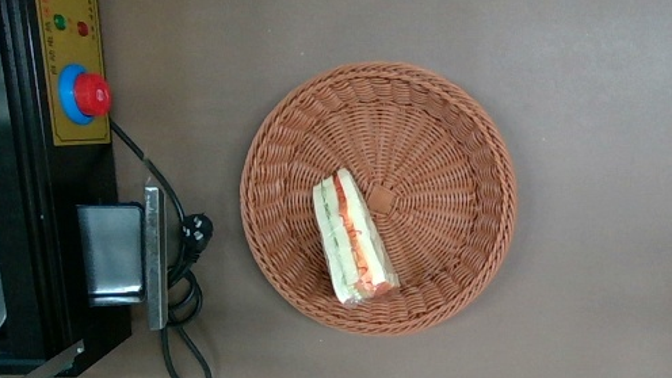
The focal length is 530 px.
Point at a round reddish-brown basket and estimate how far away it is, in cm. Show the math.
Pixel: (441, 149)
Endpoints: (240, 198), (515, 198)
Apparent size = 515 − 240 = 275 px
Actual size ≈ 29.0 cm
Depth = focal length × actual size ÷ apparent size = 530 × 29.0 ÷ 275 = 55.9 cm
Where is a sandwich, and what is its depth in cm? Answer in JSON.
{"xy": [352, 237], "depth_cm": 52.5}
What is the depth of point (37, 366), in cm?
49.1
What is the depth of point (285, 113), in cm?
53.8
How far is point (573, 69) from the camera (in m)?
0.584
